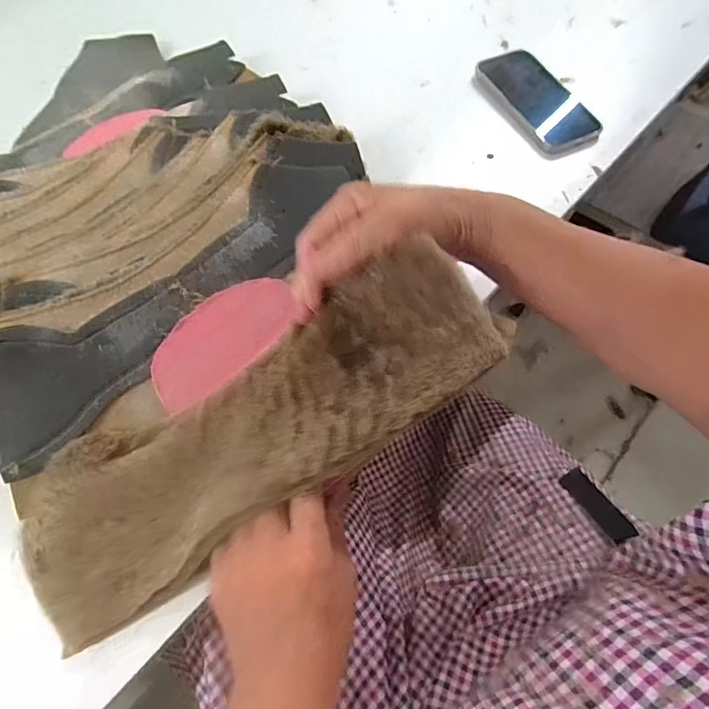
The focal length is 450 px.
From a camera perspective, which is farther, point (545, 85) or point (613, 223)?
point (613, 223)

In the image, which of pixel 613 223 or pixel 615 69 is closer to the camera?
pixel 615 69

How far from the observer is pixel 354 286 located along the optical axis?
0.29 meters

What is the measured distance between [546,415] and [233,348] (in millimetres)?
943

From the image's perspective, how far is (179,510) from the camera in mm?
297

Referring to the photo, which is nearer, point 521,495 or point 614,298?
point 614,298

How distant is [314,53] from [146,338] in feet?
1.37

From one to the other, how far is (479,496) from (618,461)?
0.63 m

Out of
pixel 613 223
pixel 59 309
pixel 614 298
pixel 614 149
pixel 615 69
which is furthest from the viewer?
pixel 613 223

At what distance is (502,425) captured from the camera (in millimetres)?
568

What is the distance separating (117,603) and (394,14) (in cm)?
70.5

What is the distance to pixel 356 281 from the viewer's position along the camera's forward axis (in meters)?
0.29

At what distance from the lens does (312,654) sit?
237 millimetres

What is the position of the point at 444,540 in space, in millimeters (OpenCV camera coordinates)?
(106, 219, 527)

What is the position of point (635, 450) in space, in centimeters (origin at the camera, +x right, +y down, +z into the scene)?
(57.9, 19.8, 92.4)

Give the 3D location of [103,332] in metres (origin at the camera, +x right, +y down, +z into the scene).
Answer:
(-0.180, -0.016, 0.321)

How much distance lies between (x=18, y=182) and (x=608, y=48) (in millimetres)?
674

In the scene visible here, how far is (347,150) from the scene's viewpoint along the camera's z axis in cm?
41.0

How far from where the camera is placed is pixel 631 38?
567 mm

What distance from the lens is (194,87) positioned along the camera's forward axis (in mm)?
472

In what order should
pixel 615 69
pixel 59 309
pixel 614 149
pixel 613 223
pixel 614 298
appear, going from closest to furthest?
pixel 614 298
pixel 59 309
pixel 614 149
pixel 615 69
pixel 613 223

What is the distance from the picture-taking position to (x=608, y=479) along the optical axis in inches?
39.49

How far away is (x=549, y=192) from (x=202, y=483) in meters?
0.42
